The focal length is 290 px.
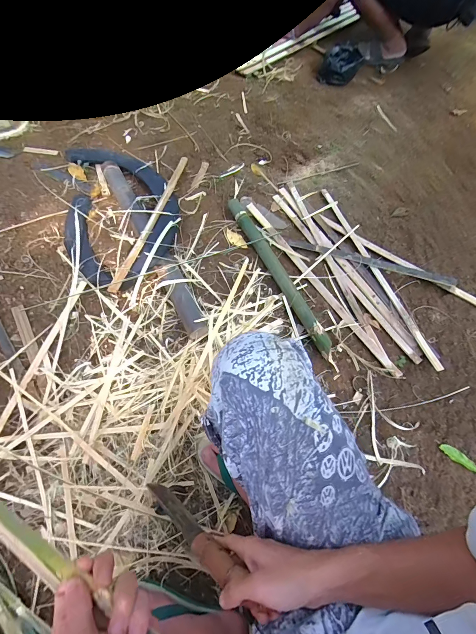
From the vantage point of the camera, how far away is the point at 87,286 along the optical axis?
83.5 centimetres

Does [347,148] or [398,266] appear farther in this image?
[347,148]

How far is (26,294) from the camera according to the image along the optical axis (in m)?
0.803

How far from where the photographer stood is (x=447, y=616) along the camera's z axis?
23.6cm

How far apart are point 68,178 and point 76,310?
55.1 cm

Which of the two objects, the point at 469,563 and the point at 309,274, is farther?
the point at 309,274

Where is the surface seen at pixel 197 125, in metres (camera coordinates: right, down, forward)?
(-0.170, -0.802, 1.228)

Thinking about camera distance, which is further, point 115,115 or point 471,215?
point 115,115

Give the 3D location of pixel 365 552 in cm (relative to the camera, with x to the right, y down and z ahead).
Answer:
(14.2, 26.3, 32.7)

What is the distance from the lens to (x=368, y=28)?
1526 mm

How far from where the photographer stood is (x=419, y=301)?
2.864 feet

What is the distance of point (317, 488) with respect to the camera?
0.321 meters

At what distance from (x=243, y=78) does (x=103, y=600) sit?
5.826 feet

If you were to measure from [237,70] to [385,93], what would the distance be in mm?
724

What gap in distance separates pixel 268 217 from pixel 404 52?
1370mm

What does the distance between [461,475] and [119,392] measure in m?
0.825

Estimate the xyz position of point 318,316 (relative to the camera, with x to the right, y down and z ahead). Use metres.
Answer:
(0.231, -0.002, 0.843)

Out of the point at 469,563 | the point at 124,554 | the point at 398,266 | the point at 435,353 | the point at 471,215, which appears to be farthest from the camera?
the point at 471,215

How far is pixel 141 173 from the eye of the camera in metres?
1.042

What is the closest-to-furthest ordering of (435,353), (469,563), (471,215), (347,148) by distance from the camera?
(469,563)
(435,353)
(471,215)
(347,148)

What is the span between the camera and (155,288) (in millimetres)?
834

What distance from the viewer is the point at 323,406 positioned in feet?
1.073

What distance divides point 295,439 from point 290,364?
3.07 inches
